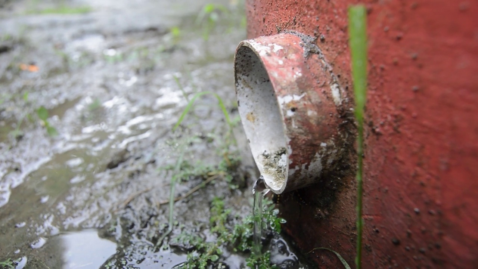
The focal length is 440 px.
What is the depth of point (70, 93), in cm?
53.9
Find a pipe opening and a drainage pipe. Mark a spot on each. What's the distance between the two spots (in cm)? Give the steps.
Pipe opening: at (261, 117), depth ≈ 27.2 cm
Drainage pipe: at (288, 109), depth ≈ 21.1 cm
Offset in the image plane ≈ 1.0 cm
Depth offset = 27.2 - 21.1 = 6.1 cm
Straight-line distance = √(offset in the image plane² + depth offset²) = √(1.0² + 6.1²) = 6.2 cm
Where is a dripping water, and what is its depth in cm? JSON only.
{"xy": [258, 214], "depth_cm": 28.3}
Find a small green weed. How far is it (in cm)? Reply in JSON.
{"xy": [40, 117], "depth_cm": 44.0}
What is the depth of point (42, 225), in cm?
32.8
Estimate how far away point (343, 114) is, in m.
0.216
